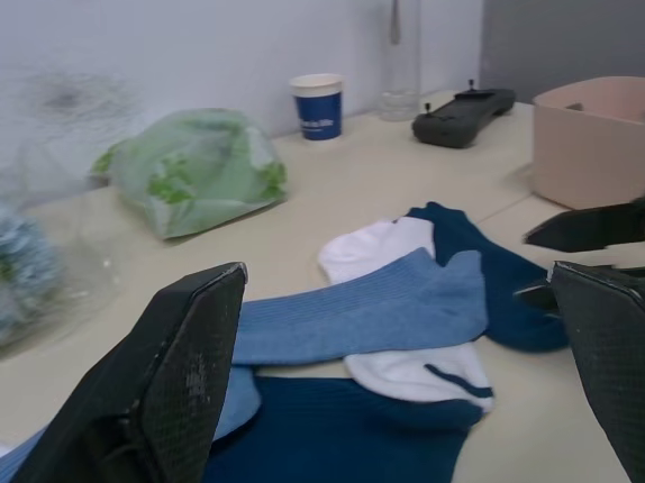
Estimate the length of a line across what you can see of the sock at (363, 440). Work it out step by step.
Physical size ≈ 12.7 cm
Opposite edges: (220, 440), (463, 440)
Size in the image = 463 − 220 = 243 px
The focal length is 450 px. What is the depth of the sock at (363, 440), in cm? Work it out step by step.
Depth = focal length × physical size / size in the image = 450 × 12.7 / 243 = 23.5 cm
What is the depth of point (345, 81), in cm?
76.7
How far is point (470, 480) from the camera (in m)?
0.213
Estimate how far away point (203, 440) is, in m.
0.075
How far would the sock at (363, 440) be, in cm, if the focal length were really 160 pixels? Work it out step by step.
Depth = focal length × physical size / size in the image = 160 × 12.7 / 243 = 8.4 cm
